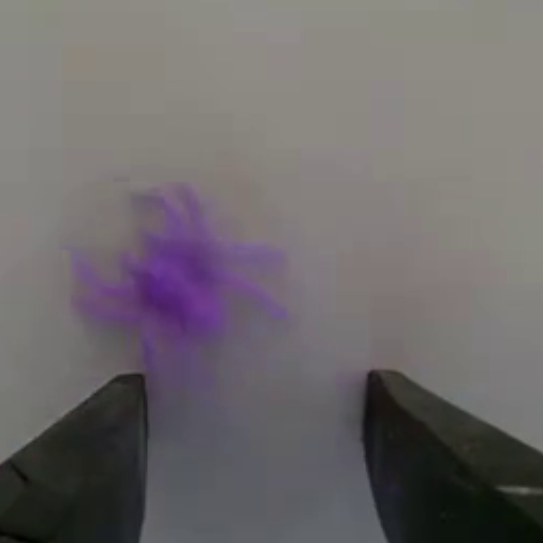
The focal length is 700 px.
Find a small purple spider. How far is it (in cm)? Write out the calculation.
Location: (167, 302)
Endpoints: (82, 309), (240, 243)
Span in pixels = √((240 - 82)² + (309 - 243)²) = 171 px
Actual span ≈ 2.7 cm
Depth = focal length × actual span / span in pixels = 700 × 2.7 / 171 = 11.1 cm
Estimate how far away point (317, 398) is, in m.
0.106
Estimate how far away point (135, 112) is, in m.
0.107
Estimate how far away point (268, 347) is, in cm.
10.6
